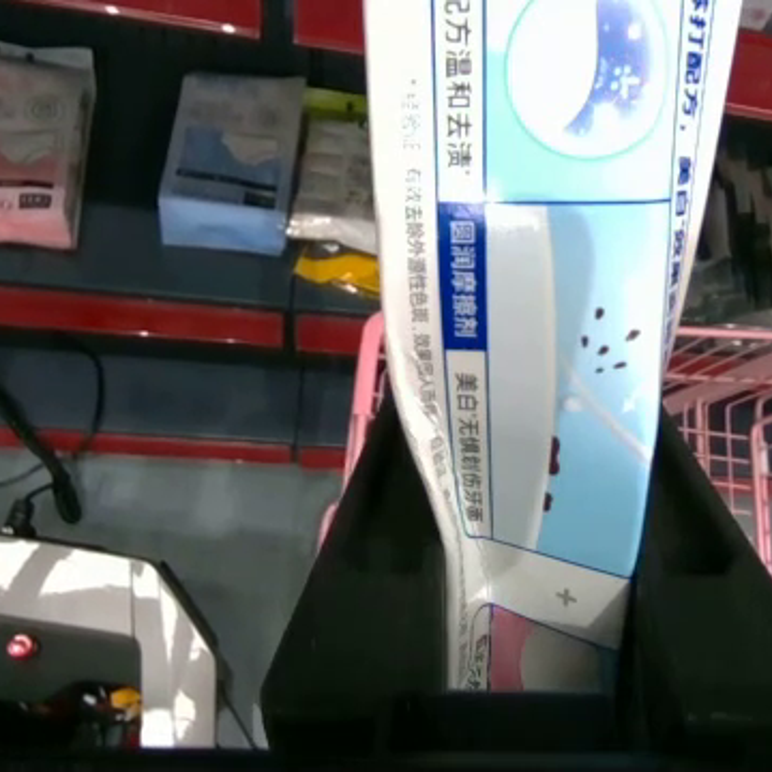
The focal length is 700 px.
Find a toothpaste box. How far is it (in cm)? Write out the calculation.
Position in the image: (234, 138)
Opposite edges: (167, 156), (293, 168)
Apparent size = sqrt((293 - 167)^2 + (168 - 156)^2) = 127 px
Physical size: about 11.2 cm
Depth = focal length * physical size / apparent size = 700 * 11.2 / 127 = 61.7 cm
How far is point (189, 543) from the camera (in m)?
1.074
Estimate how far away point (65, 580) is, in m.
0.873
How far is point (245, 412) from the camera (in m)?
1.030
